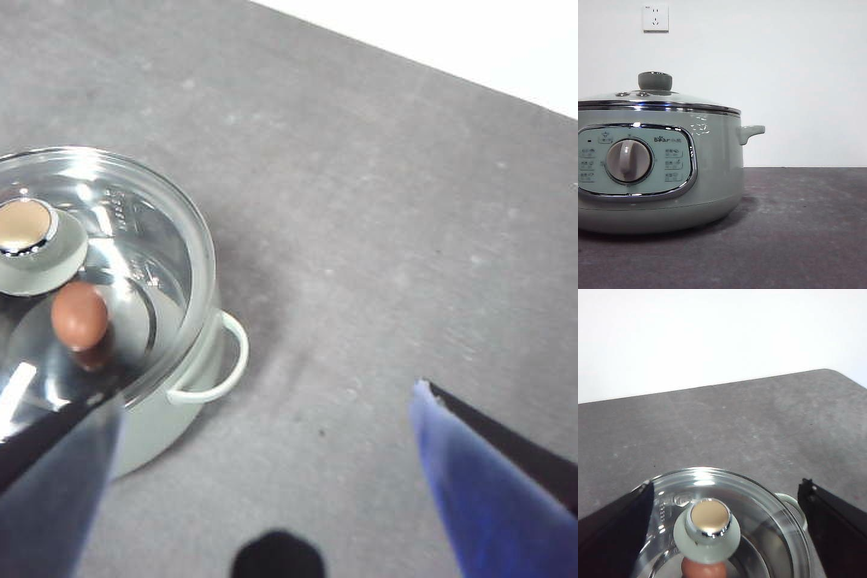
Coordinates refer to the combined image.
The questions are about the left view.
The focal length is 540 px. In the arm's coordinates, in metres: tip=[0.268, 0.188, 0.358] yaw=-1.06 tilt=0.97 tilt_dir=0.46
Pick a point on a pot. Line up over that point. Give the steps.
Pot: pixel (163, 425)
Going straight down, the gripper lands at: (225, 571)
Offset right in the image ≈ -0.052 m
Offset up in the image ≈ 0.083 m
Image right, in the arm's axes = (cos(yaw), sin(yaw)) = (cos(-1.06), sin(-1.06)) = (0.489, -0.872)
Image up, in the arm's axes = (-sin(yaw), cos(yaw)) = (0.872, 0.489)
Move = offset right × image right + offset up × image up = -0.052 × (0.489, -0.872) + 0.083 × (0.872, 0.489) = (0.047, 0.086) m
Target = tip + move = (0.268, 0.188) + (0.047, 0.086) = (0.315, 0.274) m
Distance to move = √(0.047² + 0.086²) = 0.098 m
Lined up before moving (within 0.02 m)? 0.098 ≥ 0.02, so no
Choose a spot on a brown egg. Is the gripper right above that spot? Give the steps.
Brown egg: pixel (78, 316)
Going straight down, the gripper lands at: (225, 571)
Offset right in the image ≈ -0.126 m
Offset up in the image ≈ 0.164 m
Image right, in the arm's axes = (cos(yaw), sin(yaw)) = (cos(-1.06), sin(-1.06)) = (0.489, -0.872)
Image up, in the arm's axes = (-sin(yaw), cos(yaw)) = (0.872, 0.489)
Move = offset right × image right + offset up × image up = -0.126 × (0.489, -0.872) + 0.164 × (0.872, 0.489) = (0.081, 0.190) m
Target = tip + move = (0.268, 0.188) + (0.081, 0.190) = (0.349, 0.378) m
Distance to move = √(0.081² + 0.190²) = 0.207 m
Lined up (within 0.02 m)? 0.207 ≥ 0.02, so no
